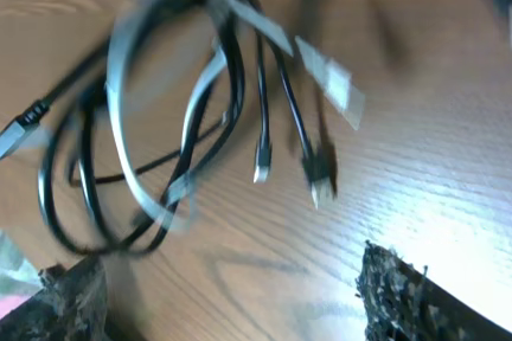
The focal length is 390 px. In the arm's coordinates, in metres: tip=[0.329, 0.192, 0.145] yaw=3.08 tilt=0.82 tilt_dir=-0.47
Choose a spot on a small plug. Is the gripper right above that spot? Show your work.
Small plug: pixel (315, 165)
Where the gripper would land: (428, 191)
Offset right in the picture ≈ -0.069 m
Offset up in the picture ≈ 0.006 m
Picture right, in the arm's axes = (cos(yaw), sin(yaw)) = (cos(3.08), sin(3.08)) = (-0.998, 0.062)
Picture up, in the arm's axes = (-sin(yaw), cos(yaw)) = (-0.062, -0.998)
Move = offset right × picture right + offset up × picture up = -0.069 × (-0.998, 0.062) + 0.006 × (-0.062, -0.998) = (0.068, -0.010) m
Target = tip + move = (0.329, 0.192) + (0.068, -0.010) = (0.397, 0.182) m
Length of the move = √(0.068² + (-0.010)²) = 0.069 m
Lined up (within 0.02 m)? 0.069 ≥ 0.02, so no
